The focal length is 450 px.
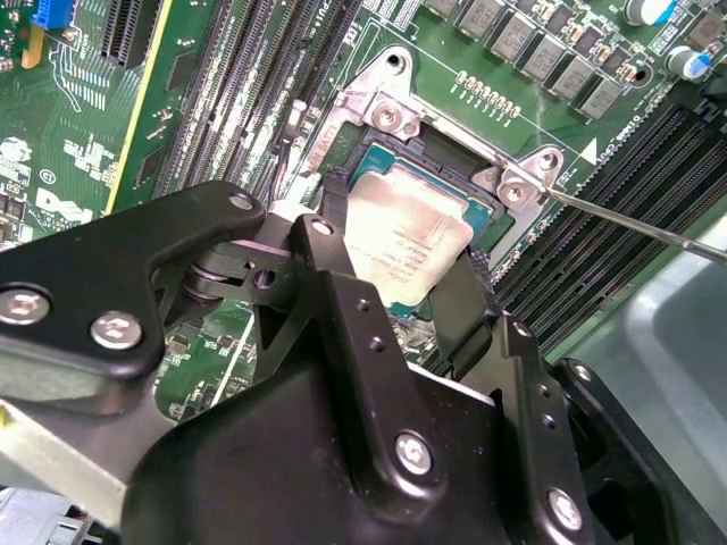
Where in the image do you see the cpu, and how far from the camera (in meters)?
(412, 228), 0.142 meters

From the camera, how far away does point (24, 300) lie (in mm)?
59

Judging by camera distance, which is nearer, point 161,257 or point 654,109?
point 161,257

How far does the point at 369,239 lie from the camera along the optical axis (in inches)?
5.67

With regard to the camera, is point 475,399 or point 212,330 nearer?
point 475,399

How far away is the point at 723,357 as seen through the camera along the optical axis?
0.438 ft

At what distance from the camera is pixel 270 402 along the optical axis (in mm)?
66

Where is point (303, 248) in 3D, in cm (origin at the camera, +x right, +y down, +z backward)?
(-1.3, -0.5, -10.2)

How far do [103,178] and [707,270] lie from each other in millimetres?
206

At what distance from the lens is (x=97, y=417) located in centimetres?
6.1

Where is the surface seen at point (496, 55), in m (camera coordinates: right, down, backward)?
(0.037, -0.058, -0.121)

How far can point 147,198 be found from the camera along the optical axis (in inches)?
5.63

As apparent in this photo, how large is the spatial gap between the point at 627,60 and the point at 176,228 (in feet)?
0.412

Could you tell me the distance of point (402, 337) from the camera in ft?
0.575

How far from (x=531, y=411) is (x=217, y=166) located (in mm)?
113

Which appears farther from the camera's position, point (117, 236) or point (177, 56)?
point (177, 56)

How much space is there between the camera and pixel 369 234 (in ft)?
0.470

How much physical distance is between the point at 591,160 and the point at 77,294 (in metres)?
0.140
